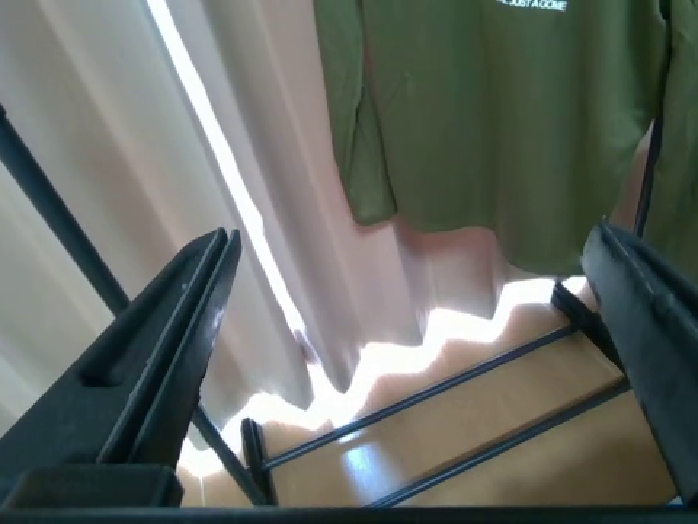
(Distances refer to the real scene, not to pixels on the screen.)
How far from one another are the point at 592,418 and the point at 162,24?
36.75 inches

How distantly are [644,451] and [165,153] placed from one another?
0.916 m

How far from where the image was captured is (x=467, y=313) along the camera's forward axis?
1.029m

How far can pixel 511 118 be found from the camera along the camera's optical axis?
529mm

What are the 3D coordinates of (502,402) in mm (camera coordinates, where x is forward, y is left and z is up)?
(935, -306, -280)

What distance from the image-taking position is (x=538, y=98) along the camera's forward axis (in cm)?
49.4

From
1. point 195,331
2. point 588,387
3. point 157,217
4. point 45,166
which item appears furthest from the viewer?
point 588,387

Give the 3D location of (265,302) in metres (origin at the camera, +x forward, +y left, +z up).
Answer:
(0.799, 0.139, -0.066)

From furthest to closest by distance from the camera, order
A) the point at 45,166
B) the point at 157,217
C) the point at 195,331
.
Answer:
1. the point at 157,217
2. the point at 45,166
3. the point at 195,331

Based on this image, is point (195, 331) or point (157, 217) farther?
point (157, 217)

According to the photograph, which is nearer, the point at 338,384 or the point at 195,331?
the point at 195,331

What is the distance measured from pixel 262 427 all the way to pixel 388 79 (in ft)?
2.401

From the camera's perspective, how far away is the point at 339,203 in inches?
29.53

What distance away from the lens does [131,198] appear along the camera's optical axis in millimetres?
670

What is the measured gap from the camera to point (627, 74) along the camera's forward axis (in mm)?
453

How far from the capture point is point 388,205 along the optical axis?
71.7 cm

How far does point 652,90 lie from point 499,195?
21.6 cm

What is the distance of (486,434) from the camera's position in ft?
2.942

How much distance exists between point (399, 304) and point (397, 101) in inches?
17.31

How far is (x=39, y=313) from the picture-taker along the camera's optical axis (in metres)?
0.685

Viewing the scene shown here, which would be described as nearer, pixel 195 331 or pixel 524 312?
pixel 195 331

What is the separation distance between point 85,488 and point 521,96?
20.50 inches

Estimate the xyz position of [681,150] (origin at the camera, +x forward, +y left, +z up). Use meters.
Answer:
(0.474, -0.345, 0.116)
